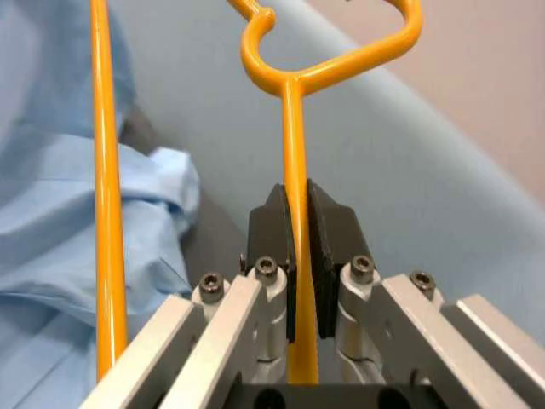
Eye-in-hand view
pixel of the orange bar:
(x=295, y=195)
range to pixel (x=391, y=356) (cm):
7.3
